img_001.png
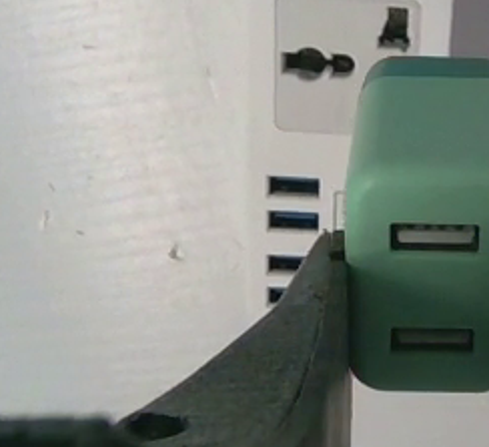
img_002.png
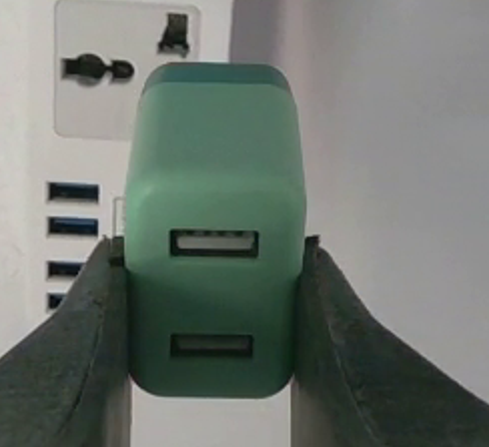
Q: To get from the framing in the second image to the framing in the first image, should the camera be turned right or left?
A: left
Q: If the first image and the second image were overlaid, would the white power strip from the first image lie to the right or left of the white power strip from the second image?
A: right
